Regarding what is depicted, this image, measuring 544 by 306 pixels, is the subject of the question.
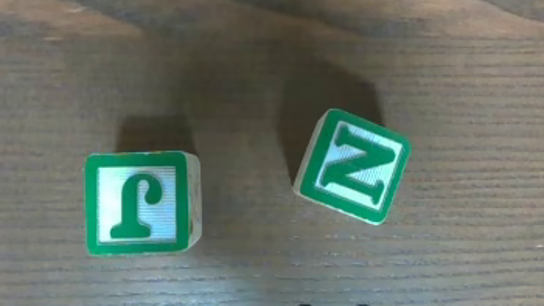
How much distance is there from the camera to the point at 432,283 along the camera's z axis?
0.603ft

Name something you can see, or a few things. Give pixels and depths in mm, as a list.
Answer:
- tilted cube (353, 165): 155 mm

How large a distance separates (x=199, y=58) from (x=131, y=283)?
3.30 inches

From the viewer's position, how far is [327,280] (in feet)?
0.603

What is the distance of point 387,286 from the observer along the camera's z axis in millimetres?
184

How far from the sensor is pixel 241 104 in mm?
187

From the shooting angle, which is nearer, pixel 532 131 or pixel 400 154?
pixel 400 154

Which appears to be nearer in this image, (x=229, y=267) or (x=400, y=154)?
(x=400, y=154)

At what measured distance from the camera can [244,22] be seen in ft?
0.619

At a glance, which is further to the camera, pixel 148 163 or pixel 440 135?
pixel 440 135

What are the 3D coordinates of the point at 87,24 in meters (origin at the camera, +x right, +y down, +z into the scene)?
(-0.065, -0.046, 0.188)

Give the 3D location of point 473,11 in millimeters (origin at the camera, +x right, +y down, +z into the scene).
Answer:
(78, -55, 189)

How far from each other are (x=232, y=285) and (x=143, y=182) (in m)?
0.054

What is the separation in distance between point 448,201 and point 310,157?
2.52 inches

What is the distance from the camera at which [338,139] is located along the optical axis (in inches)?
6.13

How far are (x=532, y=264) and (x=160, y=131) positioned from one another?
0.149m

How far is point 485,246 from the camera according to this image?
18.5cm

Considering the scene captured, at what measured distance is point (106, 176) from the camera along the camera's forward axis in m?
0.154
